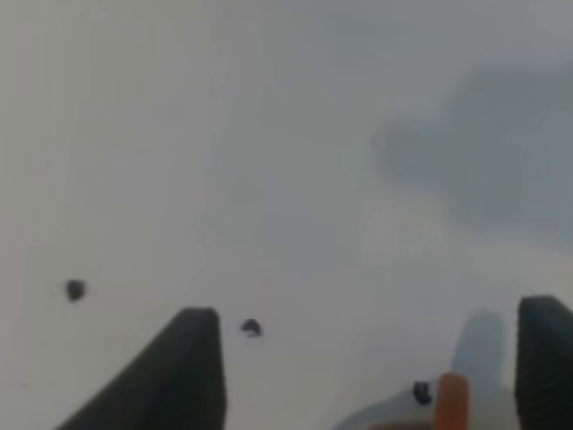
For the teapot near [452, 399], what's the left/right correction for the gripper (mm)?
Right: 39 millimeters.
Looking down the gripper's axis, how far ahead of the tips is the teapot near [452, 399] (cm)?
10.3 centimeters.
